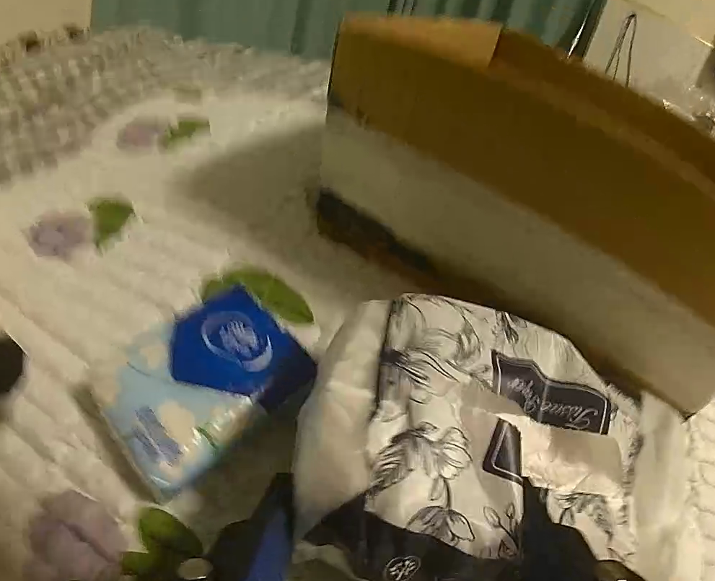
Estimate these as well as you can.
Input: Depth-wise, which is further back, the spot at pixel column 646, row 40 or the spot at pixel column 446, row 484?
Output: The spot at pixel column 646, row 40
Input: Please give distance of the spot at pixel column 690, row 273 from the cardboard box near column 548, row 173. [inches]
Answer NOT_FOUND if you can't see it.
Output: 2.4 inches
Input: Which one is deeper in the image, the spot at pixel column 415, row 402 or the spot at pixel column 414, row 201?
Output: The spot at pixel column 414, row 201
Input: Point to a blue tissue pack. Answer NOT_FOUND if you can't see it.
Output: column 209, row 390
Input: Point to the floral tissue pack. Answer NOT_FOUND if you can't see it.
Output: column 476, row 418
